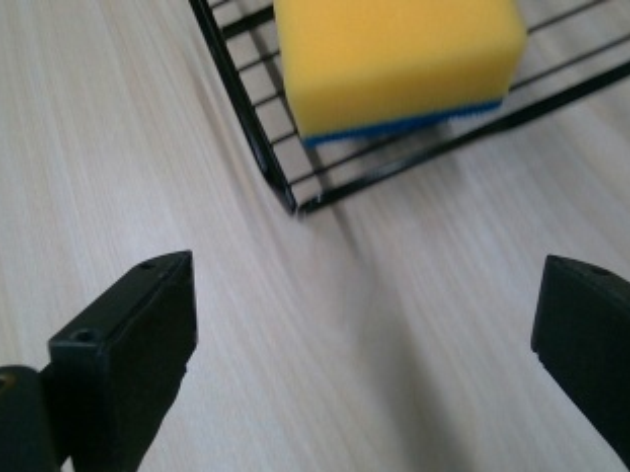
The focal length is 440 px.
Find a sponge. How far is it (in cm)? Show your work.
Position in the image: (398, 65)
Edge pixels: (284, 71), (513, 71)
Size in pixels = 513 - 284 = 229 px
Real size ≈ 6.7 cm
Depth = focal length * real size / size in pixels = 440 * 6.7 / 229 = 12.9 cm
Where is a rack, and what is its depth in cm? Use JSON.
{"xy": [574, 65], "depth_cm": 19.1}
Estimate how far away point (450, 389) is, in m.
0.163
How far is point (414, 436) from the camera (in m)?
0.160
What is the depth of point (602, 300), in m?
0.075
